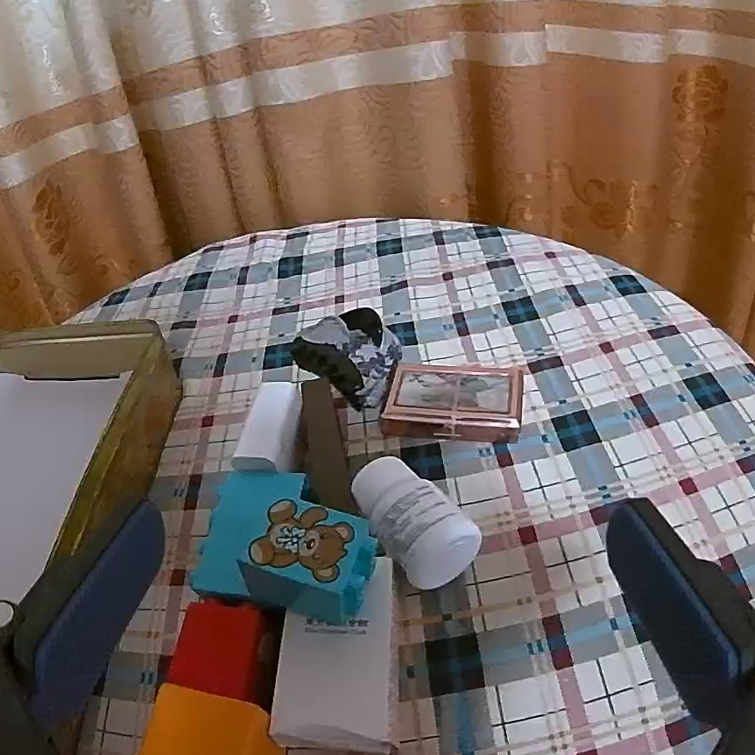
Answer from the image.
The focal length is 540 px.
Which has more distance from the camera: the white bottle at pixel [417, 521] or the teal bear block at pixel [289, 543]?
the white bottle
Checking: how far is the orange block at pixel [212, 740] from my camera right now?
13.4 cm
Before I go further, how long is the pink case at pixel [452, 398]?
7.1 cm
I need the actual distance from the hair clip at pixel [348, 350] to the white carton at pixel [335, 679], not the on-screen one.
18.0 cm
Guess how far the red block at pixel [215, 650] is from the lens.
17.0 cm
